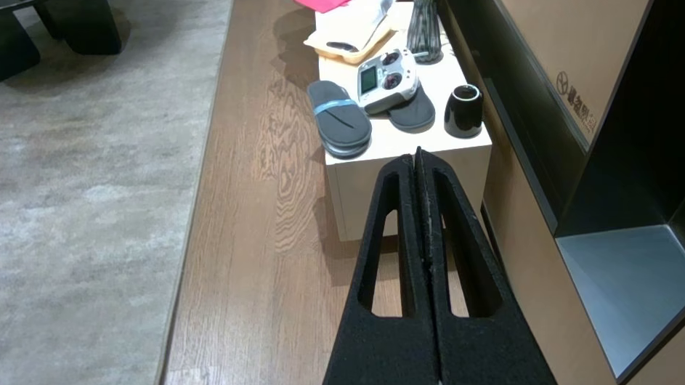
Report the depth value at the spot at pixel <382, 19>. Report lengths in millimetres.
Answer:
1370 mm
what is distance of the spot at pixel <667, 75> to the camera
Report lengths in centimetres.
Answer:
65.6 cm
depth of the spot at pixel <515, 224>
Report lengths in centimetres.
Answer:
112.8 cm
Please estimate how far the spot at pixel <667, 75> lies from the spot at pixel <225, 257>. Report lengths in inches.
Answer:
46.4 in
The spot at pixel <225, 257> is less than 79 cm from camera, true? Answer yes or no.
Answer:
No
